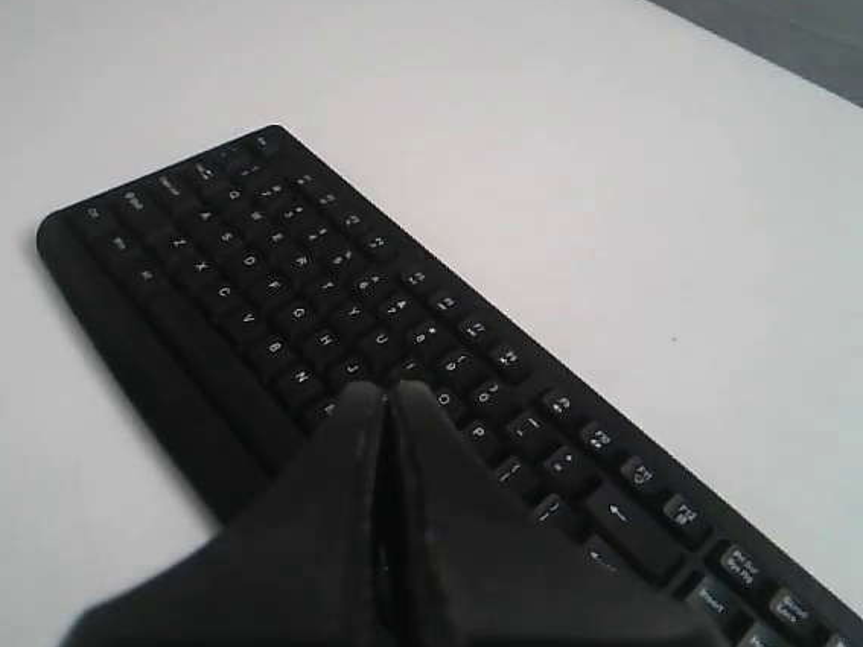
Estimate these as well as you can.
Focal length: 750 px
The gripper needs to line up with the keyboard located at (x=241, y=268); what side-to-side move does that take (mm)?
About 59 mm left, I think.
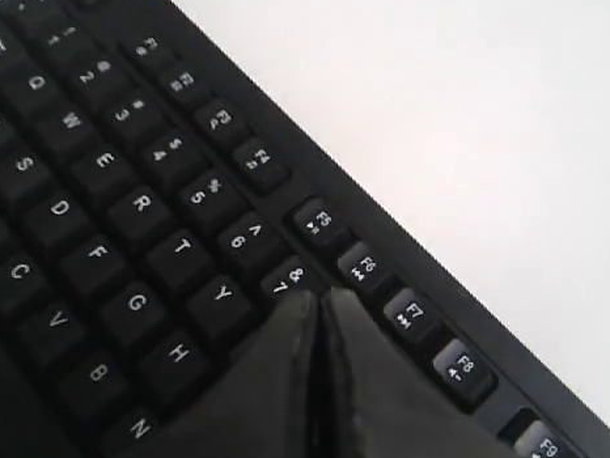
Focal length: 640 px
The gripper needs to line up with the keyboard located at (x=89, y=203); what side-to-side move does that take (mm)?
About 66 mm left, I think.
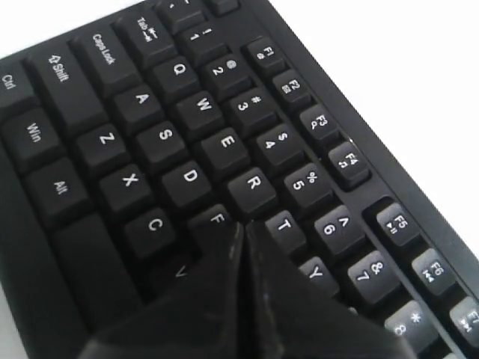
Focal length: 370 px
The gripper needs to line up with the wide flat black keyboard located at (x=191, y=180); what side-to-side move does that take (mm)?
About 18 mm left, I think.
